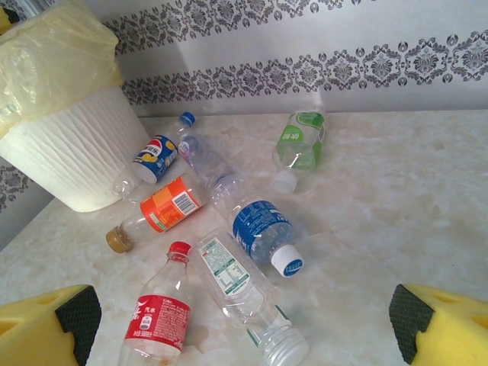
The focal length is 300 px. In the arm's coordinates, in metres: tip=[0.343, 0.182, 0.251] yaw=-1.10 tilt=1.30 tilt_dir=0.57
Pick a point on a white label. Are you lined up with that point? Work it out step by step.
White label: pixel (237, 278)
Spot straight below the gripper: below the picture
Offset right in the picture ~ -0.071 m
Offset up in the picture ~ 0.119 m
Picture right, in the arm's axes = (cos(yaw), sin(yaw)) = (cos(-1.10), sin(-1.10)) = (0.454, -0.891)
Picture up, in the arm's axes = (-sin(yaw), cos(yaw)) = (0.891, 0.454)
Move = offset right * picture right + offset up * picture up = -0.071 * (0.454, -0.891) + 0.119 * (0.891, 0.454) = (0.074, 0.117) m
Target = tip + move = (0.343, 0.182) + (0.074, 0.117) = (0.417, 0.299) m
Distance to move = sqrt(0.074**2 + 0.117**2) = 0.138 m
Lined up (within 0.02 m)? 0.138 >= 0.02, so no
